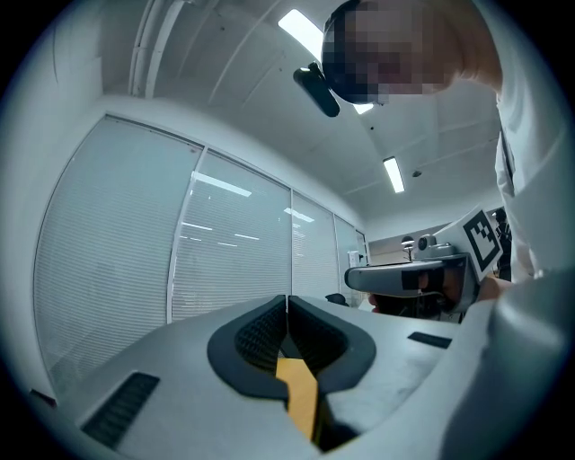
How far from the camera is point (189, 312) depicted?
737 mm

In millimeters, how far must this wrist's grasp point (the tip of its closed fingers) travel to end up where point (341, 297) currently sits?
1835

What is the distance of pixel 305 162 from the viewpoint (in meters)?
2.266

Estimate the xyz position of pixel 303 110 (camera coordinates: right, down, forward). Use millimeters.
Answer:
(256, -1930, 1757)

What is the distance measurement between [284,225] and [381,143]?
277.0cm

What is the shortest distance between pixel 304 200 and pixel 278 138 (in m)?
1.085

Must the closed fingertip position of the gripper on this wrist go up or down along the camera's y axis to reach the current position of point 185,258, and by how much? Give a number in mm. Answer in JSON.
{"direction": "down", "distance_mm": 142}

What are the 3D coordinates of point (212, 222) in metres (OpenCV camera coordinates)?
(-0.596, -0.065, 0.999)

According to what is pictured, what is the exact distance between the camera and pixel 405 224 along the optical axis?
333.6 cm

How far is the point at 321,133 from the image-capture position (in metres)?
2.106

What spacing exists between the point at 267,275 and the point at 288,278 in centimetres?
28.0

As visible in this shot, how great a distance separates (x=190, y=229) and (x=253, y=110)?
6.550 ft

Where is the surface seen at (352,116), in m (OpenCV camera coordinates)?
(1.095, -1.921, 1.744)

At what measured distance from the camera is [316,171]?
248.6cm

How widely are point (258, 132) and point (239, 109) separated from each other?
0.464m

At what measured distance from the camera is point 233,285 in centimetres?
100.4

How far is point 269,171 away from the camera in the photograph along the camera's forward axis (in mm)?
1603

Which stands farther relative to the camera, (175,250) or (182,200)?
(182,200)

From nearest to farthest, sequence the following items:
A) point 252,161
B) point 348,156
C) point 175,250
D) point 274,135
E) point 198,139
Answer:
point 175,250
point 198,139
point 252,161
point 274,135
point 348,156

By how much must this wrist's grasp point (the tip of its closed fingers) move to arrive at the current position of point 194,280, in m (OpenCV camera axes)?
(-0.665, 0.304, 0.709)

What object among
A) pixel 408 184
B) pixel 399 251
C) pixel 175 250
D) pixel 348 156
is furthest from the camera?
pixel 399 251

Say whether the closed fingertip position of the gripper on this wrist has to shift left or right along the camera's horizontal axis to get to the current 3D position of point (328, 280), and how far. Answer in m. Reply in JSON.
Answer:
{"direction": "right", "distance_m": 0.608}

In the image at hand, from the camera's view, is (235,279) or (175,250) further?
(235,279)

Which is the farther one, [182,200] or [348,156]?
[348,156]

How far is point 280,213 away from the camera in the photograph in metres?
1.540

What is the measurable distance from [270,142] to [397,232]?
13.625 ft

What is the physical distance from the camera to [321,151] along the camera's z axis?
246.2cm
